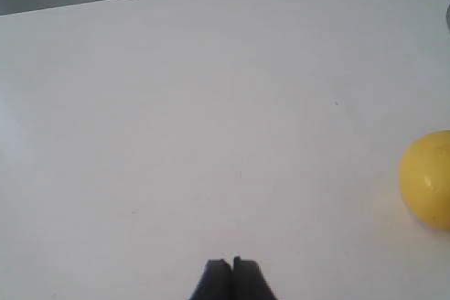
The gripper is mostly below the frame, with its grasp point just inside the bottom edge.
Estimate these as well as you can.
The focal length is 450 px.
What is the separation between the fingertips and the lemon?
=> around 0.184 m
